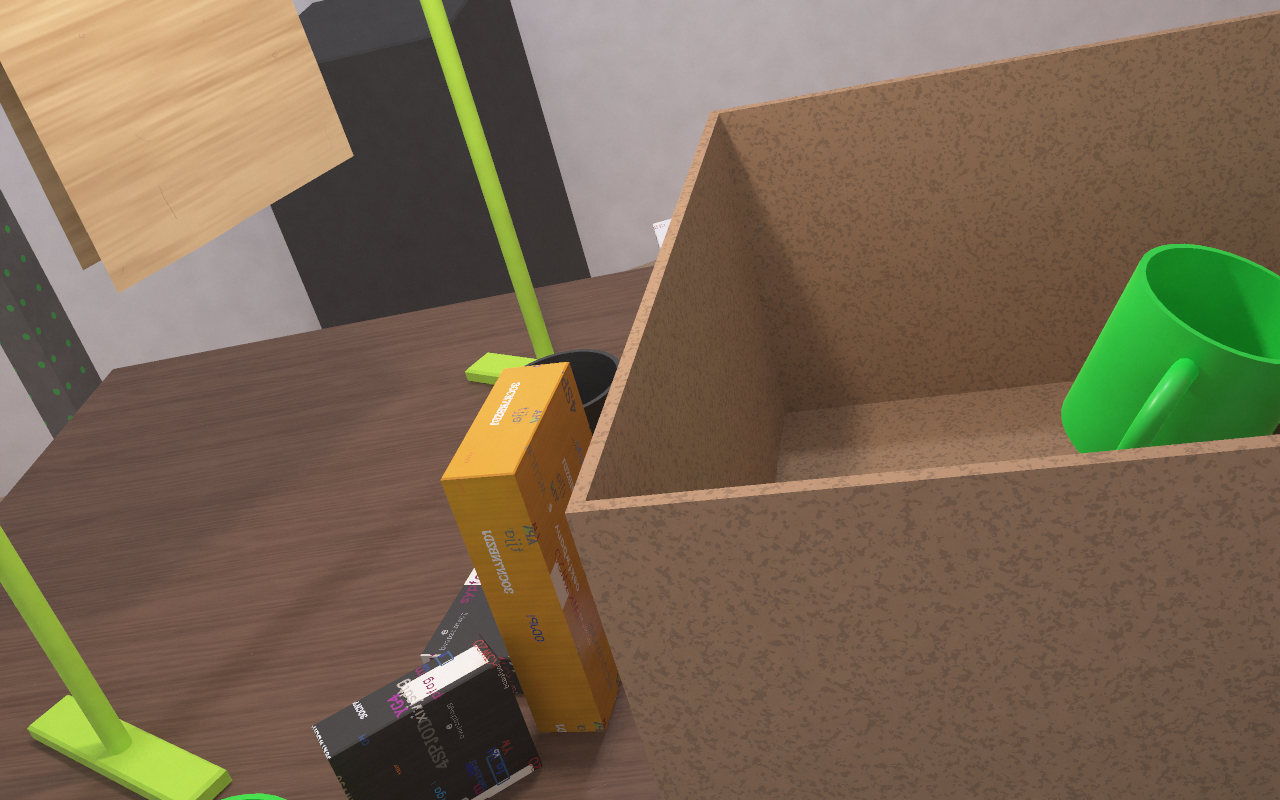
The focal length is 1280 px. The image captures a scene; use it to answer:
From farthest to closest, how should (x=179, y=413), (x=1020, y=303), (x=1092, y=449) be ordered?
(x=179, y=413) → (x=1020, y=303) → (x=1092, y=449)

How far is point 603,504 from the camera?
1.468 feet

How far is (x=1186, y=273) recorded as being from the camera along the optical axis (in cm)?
56.5

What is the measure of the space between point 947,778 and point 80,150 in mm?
518

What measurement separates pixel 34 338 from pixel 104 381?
66.0 centimetres

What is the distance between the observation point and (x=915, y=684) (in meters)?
0.463

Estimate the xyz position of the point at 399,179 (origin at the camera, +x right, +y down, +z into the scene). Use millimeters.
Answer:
(-420, -385, 2243)

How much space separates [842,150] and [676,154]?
2.531 meters

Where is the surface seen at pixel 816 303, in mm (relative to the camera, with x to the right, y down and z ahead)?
(114, -62, 830)

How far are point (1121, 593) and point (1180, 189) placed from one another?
0.404 m

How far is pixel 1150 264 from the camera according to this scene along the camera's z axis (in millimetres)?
549

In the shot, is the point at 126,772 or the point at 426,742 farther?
the point at 126,772

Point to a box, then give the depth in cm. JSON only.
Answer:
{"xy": [433, 733], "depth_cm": 61.4}

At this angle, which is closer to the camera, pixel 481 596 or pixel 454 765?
pixel 454 765

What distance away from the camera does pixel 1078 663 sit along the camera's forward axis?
445mm

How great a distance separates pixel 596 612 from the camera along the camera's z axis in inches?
26.30

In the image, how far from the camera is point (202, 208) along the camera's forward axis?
28.30 inches

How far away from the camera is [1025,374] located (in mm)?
831
